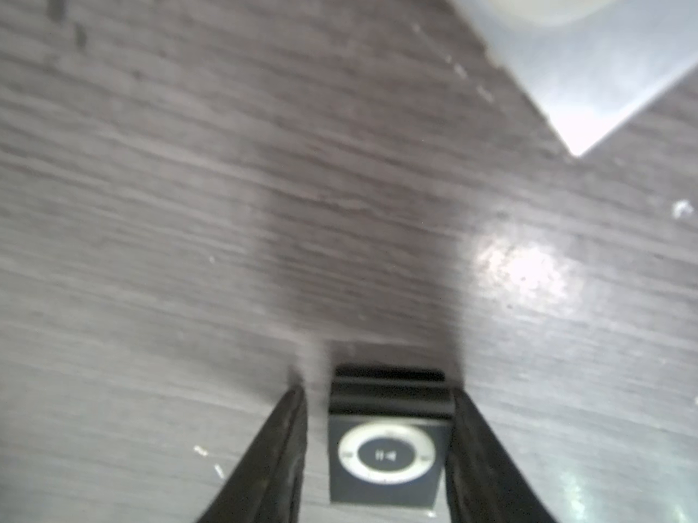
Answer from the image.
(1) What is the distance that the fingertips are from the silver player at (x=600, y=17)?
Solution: It measures 93 mm.
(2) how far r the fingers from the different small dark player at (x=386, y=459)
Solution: 12 mm in a straight line.
